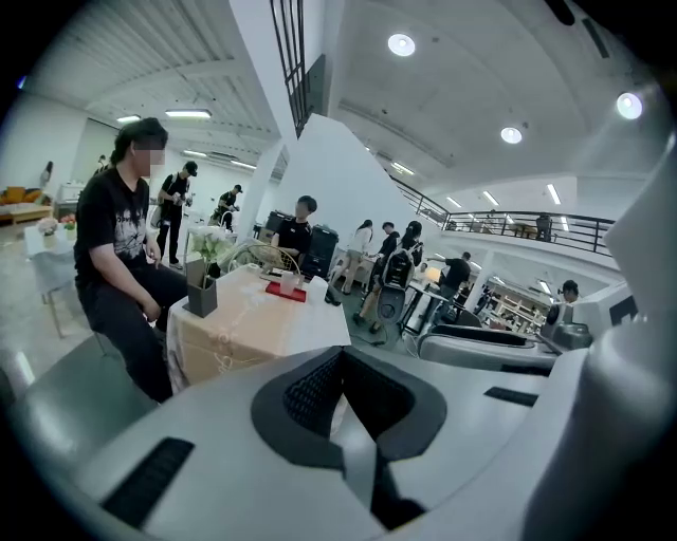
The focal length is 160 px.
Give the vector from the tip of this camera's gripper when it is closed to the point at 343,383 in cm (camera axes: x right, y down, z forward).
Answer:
(-0.6, 2.5, -1.4)

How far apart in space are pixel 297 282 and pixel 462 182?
7.004 meters

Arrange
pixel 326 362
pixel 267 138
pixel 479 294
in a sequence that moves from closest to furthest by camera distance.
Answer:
pixel 326 362 → pixel 267 138 → pixel 479 294

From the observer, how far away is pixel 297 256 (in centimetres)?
174.3

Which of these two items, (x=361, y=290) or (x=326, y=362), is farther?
(x=361, y=290)

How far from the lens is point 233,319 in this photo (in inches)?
17.59

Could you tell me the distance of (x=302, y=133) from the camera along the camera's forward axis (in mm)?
2905

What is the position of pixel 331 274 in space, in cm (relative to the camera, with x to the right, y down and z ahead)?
(-16.8, 9.8, 323.0)

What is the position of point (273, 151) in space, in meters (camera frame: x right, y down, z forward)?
(-1.151, -2.049, 2.278)

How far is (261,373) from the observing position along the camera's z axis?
2.63 inches

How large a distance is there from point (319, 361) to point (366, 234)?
3.154 meters

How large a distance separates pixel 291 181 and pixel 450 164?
5.742 m

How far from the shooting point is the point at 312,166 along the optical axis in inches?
122.29

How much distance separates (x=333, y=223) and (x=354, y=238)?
25.37 inches

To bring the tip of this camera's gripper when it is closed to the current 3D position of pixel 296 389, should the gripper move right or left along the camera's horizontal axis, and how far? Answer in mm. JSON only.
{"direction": "left", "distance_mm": 28}

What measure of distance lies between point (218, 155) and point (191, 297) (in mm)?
5959

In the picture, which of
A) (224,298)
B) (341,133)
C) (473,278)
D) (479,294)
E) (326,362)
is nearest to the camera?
(326,362)

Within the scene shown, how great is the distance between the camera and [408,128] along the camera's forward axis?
3.844m

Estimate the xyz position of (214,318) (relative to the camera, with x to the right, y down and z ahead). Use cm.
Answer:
(-39.2, 15.4, 41.1)

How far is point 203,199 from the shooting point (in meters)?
3.885

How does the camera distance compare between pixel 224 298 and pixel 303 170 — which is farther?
pixel 303 170

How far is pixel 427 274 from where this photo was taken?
6.897 feet

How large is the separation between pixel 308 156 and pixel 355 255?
2.422 m

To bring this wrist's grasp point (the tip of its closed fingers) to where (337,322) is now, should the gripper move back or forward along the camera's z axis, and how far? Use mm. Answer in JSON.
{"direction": "forward", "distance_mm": 568}

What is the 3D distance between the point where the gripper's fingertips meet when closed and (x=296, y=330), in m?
0.474

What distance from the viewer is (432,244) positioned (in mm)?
5060

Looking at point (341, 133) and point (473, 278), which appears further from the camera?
point (473, 278)
